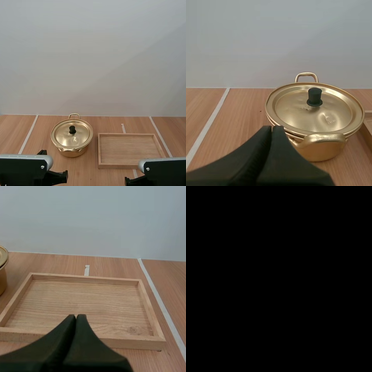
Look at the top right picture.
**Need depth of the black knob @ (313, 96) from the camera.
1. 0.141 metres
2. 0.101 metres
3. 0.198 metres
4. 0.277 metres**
4.

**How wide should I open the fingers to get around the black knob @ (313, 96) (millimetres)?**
20 millimetres

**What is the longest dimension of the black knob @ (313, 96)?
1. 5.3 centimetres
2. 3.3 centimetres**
2.

